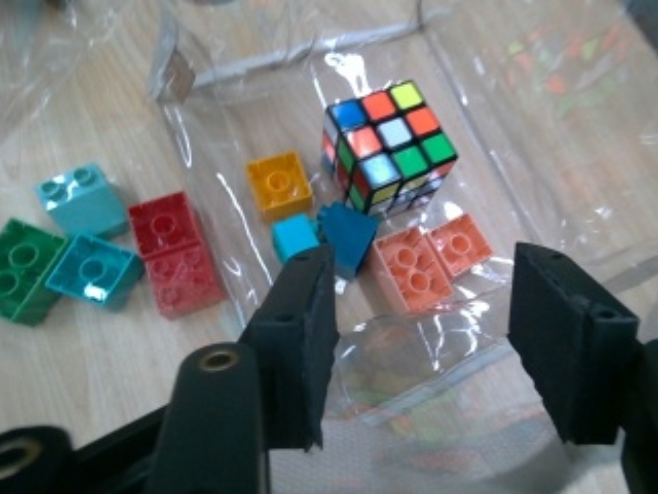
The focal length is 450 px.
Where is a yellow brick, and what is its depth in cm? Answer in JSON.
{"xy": [280, 186], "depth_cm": 27.0}
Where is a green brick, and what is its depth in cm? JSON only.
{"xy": [9, 270], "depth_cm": 22.3}
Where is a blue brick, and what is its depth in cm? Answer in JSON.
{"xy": [350, 235], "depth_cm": 25.0}
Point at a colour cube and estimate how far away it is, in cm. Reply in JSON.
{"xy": [391, 138], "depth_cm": 24.2}
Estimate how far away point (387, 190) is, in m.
0.239
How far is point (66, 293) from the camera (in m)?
0.224
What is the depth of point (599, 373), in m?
0.070
